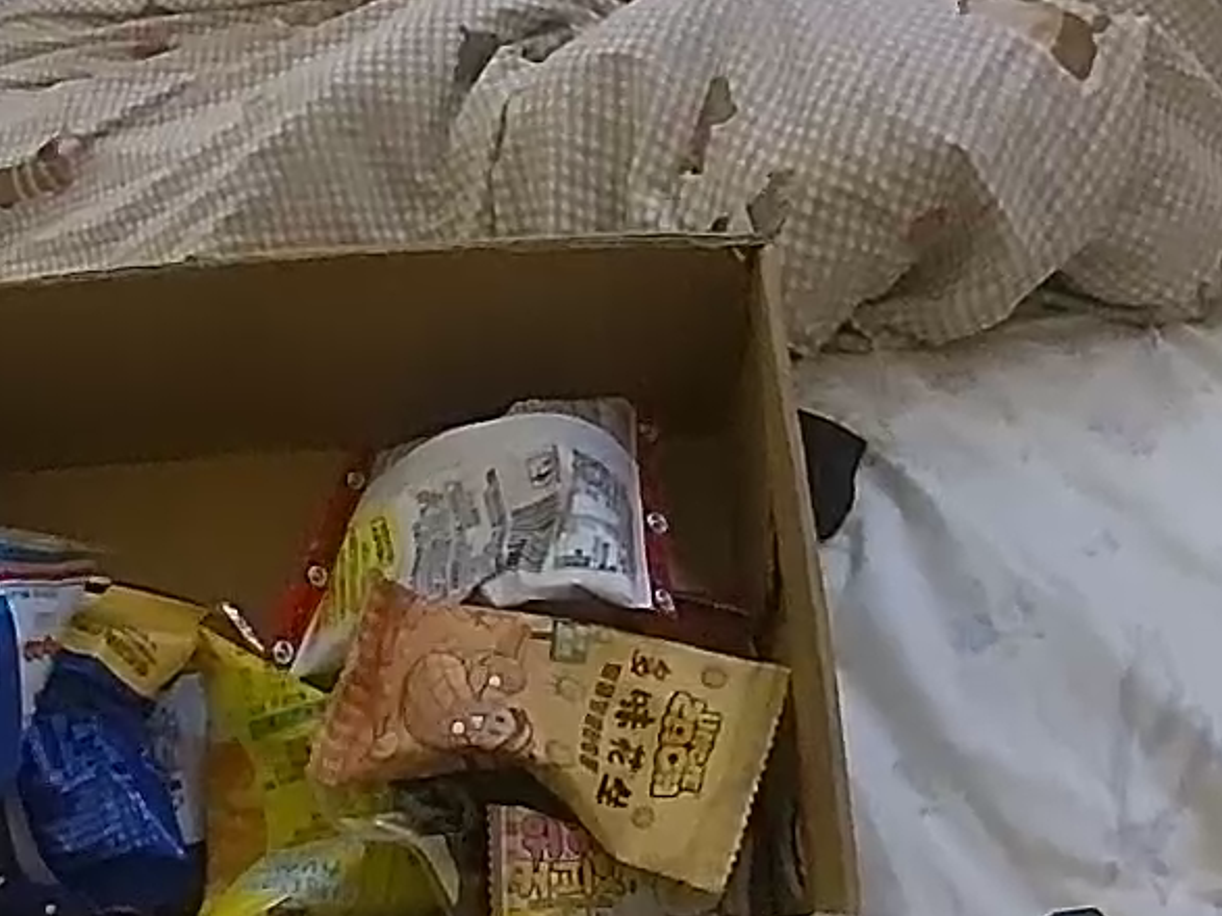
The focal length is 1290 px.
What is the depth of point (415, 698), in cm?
30.9
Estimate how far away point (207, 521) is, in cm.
41.8
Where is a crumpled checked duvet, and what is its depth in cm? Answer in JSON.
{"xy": [740, 53], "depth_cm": 53.4}
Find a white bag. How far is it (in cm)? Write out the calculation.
Position in the image: (511, 511)
Edge pixels: (340, 553), (640, 496)
Size in pixels = √((640 - 340)² + (553 - 496)²) = 305 px
Actual size ≈ 8.5 cm
Depth = focal length · actual size / size in pixels = 1290 · 8.5 / 305 = 36.0 cm
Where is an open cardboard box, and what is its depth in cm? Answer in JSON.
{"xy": [282, 344], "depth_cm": 36.9}
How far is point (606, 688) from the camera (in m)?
0.313
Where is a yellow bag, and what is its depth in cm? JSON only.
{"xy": [302, 823], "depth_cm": 32.7}
